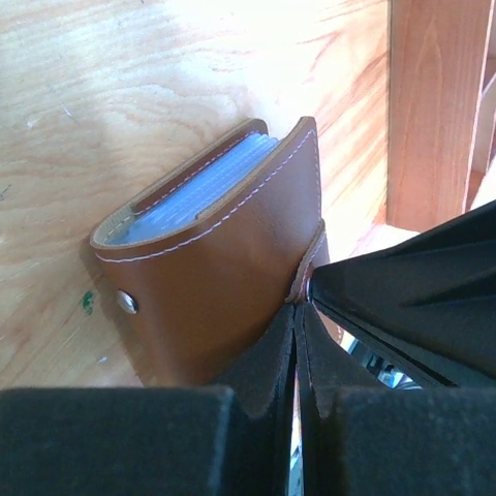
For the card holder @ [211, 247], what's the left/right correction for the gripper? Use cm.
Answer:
left 1.8
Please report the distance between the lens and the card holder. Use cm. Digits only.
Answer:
10.1
